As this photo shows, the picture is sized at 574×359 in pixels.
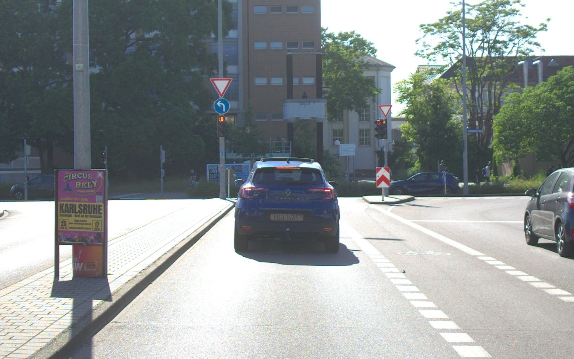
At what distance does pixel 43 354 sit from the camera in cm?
745

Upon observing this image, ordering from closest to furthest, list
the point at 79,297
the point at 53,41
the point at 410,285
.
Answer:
the point at 79,297 → the point at 410,285 → the point at 53,41

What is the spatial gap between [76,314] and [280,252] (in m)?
8.29

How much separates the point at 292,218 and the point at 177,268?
2835mm

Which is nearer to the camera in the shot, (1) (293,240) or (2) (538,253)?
(1) (293,240)

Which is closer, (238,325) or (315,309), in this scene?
(238,325)

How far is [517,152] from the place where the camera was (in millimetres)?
70625

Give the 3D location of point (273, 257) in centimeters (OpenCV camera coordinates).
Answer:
(-19, 130, 1646)

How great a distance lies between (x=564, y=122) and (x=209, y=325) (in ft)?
202

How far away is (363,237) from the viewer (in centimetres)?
2109

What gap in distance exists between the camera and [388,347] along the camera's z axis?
8697mm

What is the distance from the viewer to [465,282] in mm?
13548

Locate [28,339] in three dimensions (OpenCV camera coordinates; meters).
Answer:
(-2.03, 1.28, 8.08)

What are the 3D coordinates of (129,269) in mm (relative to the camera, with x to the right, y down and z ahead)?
(-2025, 1206, 13374)

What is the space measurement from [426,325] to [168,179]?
220 feet

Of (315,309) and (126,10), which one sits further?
(126,10)

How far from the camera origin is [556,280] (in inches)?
547

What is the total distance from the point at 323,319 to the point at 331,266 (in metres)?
5.13

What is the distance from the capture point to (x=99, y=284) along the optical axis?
11.6m

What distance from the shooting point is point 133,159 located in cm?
7694

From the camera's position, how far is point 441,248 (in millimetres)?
18787

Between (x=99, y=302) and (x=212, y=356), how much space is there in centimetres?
238

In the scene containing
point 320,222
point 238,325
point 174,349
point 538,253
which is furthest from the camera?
point 538,253
